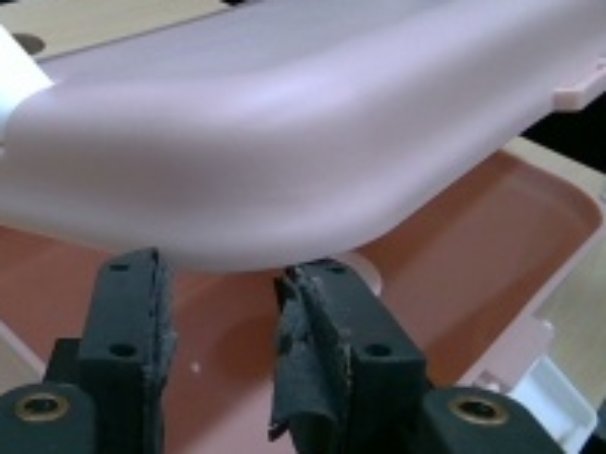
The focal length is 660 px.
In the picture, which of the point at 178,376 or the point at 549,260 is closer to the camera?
the point at 549,260

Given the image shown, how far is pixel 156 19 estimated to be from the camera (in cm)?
66.7

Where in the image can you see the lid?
(315, 77)

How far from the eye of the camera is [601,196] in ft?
1.82

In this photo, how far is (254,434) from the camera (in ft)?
1.00

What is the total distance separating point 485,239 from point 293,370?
23.9 centimetres

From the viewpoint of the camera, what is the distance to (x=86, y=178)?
0.413ft

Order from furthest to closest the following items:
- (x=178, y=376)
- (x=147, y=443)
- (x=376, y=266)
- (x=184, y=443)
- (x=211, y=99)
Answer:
1. (x=376, y=266)
2. (x=178, y=376)
3. (x=184, y=443)
4. (x=211, y=99)
5. (x=147, y=443)

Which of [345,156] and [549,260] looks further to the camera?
[549,260]

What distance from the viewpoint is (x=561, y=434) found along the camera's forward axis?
0.712 feet

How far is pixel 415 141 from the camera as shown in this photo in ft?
0.43

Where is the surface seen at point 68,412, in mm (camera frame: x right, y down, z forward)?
(-24, 19, 63)

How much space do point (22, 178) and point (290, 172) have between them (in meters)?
0.08

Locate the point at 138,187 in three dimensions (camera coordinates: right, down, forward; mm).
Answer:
(-29, -7, 114)

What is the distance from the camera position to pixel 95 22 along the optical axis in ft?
2.07

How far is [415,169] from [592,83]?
0.10 meters

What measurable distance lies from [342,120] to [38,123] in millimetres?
68

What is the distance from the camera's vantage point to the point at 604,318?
435mm
